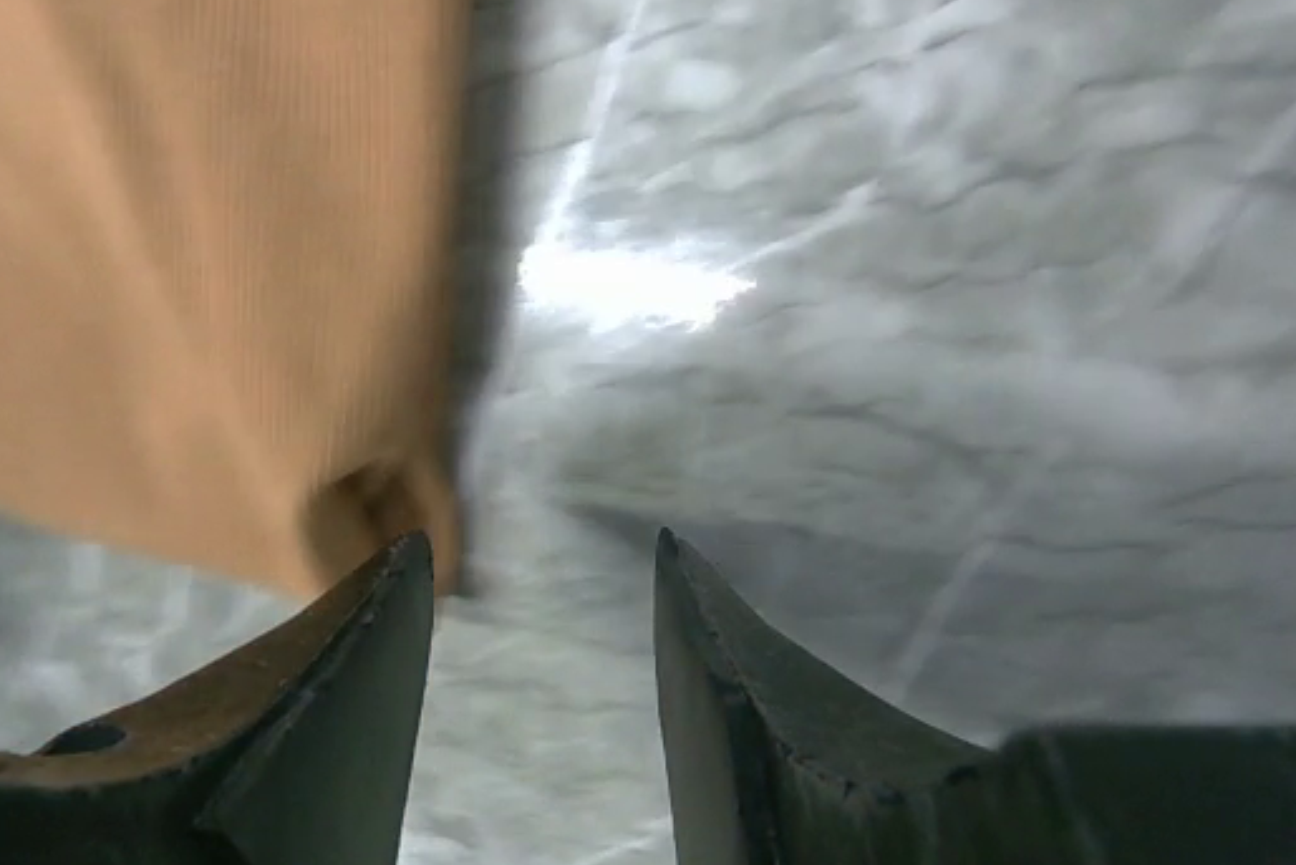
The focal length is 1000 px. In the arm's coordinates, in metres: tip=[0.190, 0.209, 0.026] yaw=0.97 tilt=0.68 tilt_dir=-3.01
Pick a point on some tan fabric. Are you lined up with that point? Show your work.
Tan fabric: pixel (104, 104)
Going straight down, the gripper lands at: (592, 516)
Gap right in the image ~ -0.064 m
Gap up in the image ~ 0.064 m
Image right, in the arm's axes = (cos(yaw), sin(yaw)) = (cos(0.97), sin(0.97)) = (0.565, 0.825)
Image up, in the arm's axes = (-sin(yaw), cos(yaw)) = (-0.825, 0.565)
Move = gap right * image right + gap up * image up = -0.064 * (0.565, 0.825) + 0.064 * (-0.825, 0.565) = (-0.089, -0.017) m
New position = tip + move = (0.190, 0.209) + (-0.089, -0.017) = (0.101, 0.192) m
Length of the move = sqrt((-0.089)**2 + (-0.017)**2) = 0.091 m
Lined up (within 0.02 m)? 0.091 >= 0.02, so no
